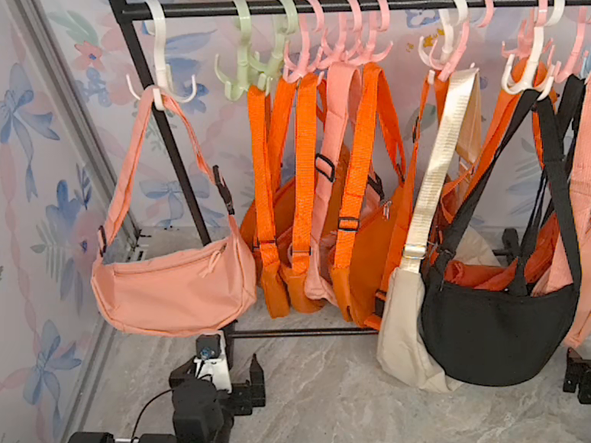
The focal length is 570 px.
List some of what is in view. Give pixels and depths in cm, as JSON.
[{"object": "black crossbody bag front", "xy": [473, 334], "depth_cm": 96.5}, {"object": "orange bags left cluster", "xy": [327, 223], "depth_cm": 87.2}, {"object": "beige crossbody bag", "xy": [402, 351], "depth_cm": 91.8}]
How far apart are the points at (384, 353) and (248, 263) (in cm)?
26.3
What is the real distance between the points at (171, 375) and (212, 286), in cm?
16.8
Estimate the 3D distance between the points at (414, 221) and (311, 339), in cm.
34.2
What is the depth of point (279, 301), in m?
0.960
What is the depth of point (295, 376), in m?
1.016
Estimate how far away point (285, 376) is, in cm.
101.4
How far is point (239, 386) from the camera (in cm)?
84.9
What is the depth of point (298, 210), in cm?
81.4
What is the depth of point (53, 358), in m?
0.981
